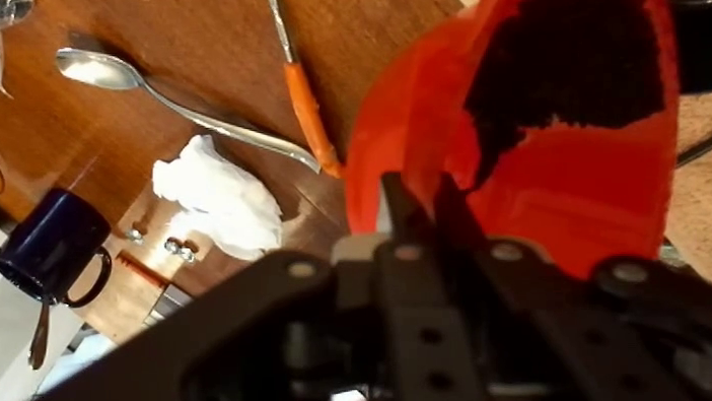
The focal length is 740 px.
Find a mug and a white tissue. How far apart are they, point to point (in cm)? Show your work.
Mug: at (56, 238), depth: about 78.0 cm
White tissue: at (227, 202), depth: about 58.4 cm
Difference across the image: about 20.0 cm
Depth difference = 78.0 - 58.4 = 19.6 cm
Total distance = sqrt(difference across the image^2 + depth difference^2) = sqrt(20.0^2 + 19.6^2) = 28.0 cm
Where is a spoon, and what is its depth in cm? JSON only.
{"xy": [88, 65], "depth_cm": 54.1}
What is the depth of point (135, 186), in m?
0.707
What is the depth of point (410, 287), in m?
0.113
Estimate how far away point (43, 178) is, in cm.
81.4
